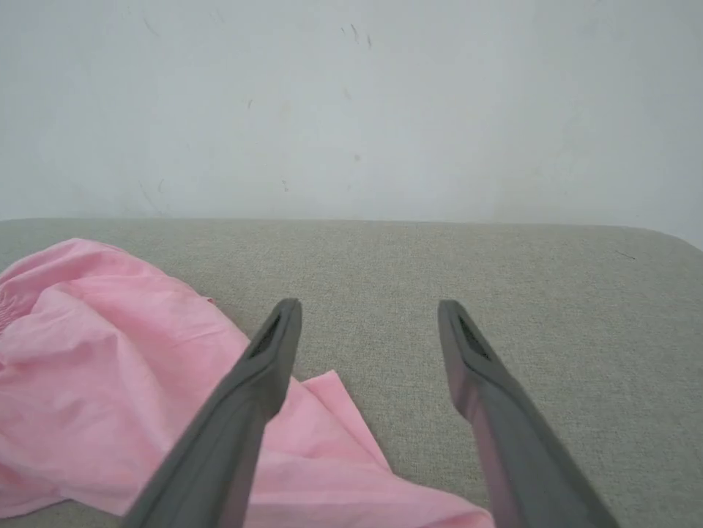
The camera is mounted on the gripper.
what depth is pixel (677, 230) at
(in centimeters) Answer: 53.4 cm.
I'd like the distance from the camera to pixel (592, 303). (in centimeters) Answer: 31.3 cm.
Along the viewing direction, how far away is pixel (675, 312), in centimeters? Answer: 30.1 cm.
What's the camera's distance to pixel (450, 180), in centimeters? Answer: 55.5 cm.
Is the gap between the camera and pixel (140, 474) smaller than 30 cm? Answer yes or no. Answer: Yes.
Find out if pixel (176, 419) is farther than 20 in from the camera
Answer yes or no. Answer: No.
